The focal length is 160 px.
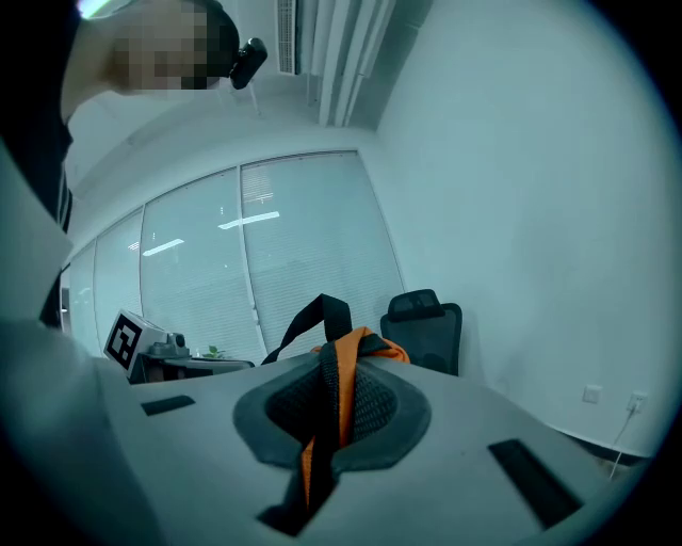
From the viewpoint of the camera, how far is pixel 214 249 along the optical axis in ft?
3.358

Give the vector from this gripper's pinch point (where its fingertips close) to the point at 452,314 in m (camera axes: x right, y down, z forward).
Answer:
(0.659, 0.201, 0.703)

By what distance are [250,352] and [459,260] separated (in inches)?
57.11

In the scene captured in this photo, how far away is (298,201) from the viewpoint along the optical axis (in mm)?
1183

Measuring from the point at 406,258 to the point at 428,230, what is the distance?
0.270m

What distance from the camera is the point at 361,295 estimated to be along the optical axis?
1.152m

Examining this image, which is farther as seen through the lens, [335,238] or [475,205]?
[335,238]

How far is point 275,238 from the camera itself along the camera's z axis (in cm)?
110.9

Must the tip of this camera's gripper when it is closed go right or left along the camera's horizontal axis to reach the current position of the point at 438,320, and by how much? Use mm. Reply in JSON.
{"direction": "right", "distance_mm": 593}

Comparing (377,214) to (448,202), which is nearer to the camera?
(448,202)

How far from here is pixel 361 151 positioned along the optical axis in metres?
1.347

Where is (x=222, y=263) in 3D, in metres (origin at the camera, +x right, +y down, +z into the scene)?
(-0.856, -0.047, 1.017)

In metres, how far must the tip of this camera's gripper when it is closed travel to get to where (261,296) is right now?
1.073

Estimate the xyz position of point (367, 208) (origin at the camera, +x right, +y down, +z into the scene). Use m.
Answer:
(0.222, -0.512, 1.272)

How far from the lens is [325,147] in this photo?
130.0cm

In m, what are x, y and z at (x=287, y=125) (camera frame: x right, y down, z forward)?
(-0.549, -1.505, 1.289)

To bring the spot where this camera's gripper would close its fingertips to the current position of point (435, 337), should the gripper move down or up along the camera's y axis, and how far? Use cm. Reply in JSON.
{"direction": "down", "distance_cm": 33.9}

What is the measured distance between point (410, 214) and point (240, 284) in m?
1.393

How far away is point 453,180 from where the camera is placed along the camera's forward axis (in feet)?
2.403

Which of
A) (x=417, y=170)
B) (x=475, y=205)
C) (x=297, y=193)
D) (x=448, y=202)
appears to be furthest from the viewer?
(x=297, y=193)

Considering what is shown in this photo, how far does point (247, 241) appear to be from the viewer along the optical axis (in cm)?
107.3

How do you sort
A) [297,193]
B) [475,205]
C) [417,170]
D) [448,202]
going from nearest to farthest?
[475,205], [448,202], [417,170], [297,193]

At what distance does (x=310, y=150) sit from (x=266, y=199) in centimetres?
63.4

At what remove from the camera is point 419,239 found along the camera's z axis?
1.154 meters

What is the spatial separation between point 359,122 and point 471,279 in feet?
6.259

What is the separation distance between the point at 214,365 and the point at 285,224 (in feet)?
3.701
